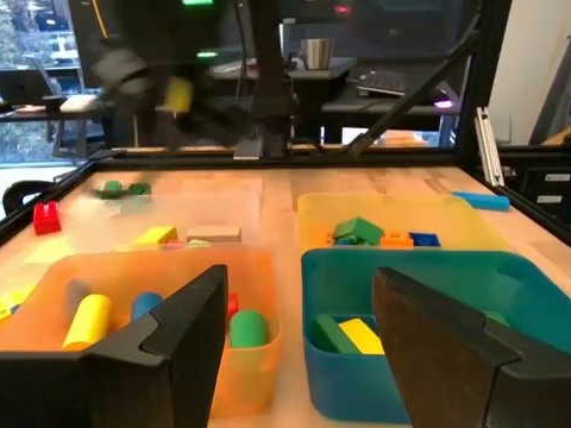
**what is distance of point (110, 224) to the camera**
Depth: 52.9cm.

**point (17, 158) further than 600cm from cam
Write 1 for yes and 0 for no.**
0

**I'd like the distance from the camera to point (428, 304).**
I'd say 8.1cm.

